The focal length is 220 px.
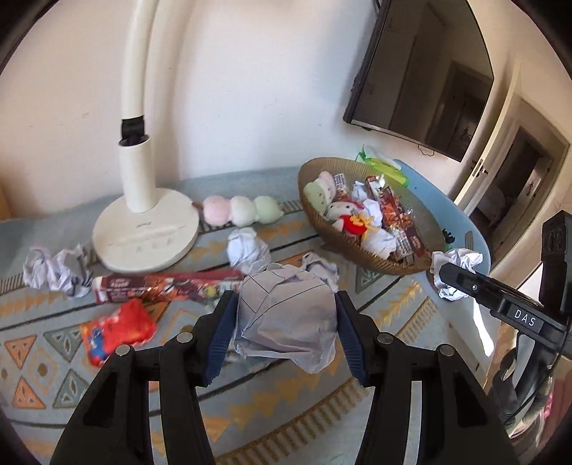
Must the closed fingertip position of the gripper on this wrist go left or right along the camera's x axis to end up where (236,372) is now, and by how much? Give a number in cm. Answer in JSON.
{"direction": "left", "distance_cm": 4.4}

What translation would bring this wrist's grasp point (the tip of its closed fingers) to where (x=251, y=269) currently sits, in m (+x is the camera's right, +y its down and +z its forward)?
(-0.035, -0.001, 0.110)

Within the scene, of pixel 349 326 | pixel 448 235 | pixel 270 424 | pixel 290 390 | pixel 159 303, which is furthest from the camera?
pixel 448 235

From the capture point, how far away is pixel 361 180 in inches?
16.53

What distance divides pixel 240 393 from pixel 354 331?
14.8 centimetres

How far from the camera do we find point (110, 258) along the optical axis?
0.197m

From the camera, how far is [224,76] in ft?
0.839

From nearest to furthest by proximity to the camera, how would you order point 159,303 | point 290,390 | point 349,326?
1. point 349,326
2. point 290,390
3. point 159,303

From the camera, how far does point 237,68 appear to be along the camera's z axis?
0.254 meters

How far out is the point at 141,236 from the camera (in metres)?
0.231

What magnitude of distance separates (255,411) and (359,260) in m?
0.201

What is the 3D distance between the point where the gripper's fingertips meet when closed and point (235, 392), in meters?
0.116

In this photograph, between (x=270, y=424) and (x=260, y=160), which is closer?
(x=270, y=424)

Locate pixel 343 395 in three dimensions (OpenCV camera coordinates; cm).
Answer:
(6.0, 15.9, 17.5)

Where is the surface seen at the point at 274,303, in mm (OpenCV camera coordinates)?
(-4, 31, 102)

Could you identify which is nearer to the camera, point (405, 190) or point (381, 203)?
point (381, 203)

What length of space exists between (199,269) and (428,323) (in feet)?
1.084

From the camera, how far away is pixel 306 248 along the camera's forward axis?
0.313 meters

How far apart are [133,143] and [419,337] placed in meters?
0.446

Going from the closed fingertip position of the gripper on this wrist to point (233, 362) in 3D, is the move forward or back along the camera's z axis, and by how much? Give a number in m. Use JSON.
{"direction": "forward", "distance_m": 0.051}

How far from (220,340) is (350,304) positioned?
0.060 m

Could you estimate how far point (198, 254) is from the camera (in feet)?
0.848

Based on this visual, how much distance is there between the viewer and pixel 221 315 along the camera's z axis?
0.283ft

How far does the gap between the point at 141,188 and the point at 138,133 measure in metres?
0.074

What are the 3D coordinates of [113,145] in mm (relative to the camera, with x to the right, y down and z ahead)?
(-252, -138, 231)

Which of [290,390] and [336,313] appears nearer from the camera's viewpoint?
[336,313]

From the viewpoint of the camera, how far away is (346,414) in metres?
0.160
